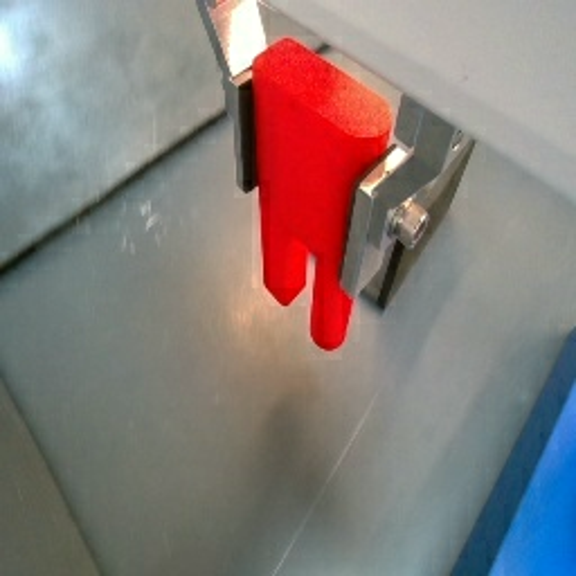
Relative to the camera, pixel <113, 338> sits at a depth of twenty-four centimetres.
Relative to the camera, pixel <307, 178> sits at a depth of thirteen centimetres.
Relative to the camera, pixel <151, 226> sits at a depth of thirty centimetres.
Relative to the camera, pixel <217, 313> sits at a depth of twenty-six centimetres.
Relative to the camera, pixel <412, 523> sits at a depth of twenty centimetres.
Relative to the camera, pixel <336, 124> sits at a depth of eleven centimetres.
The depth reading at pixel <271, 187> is fourteen centimetres.
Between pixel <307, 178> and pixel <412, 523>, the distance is sixteen centimetres.
